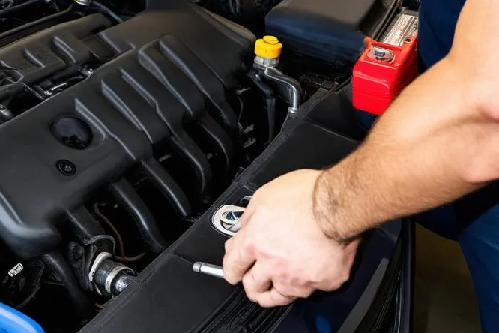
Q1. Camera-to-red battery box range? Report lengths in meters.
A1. 1.76 metres

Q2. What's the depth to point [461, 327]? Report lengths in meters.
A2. 2.34 metres

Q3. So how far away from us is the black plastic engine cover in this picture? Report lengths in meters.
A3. 1.73 metres

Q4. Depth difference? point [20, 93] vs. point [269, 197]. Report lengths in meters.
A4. 0.39 metres

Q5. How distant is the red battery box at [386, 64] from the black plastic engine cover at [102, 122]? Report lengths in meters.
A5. 0.44 metres

